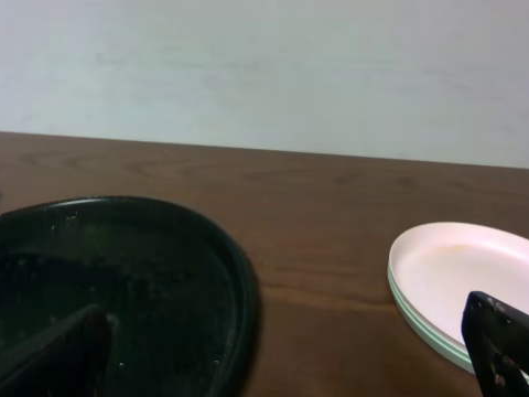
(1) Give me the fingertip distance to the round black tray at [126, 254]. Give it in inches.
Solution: 13 inches
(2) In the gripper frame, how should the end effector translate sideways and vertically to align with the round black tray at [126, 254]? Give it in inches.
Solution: 6 inches to the left; 5 inches down
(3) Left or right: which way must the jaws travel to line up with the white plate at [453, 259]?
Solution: Right
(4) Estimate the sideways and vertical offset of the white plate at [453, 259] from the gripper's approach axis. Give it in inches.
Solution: 7 inches to the right; 5 inches down
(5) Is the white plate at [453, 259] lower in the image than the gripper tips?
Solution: No
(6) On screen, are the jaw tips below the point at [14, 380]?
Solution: No
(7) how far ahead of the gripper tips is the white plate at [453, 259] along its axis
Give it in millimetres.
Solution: 231 millimetres
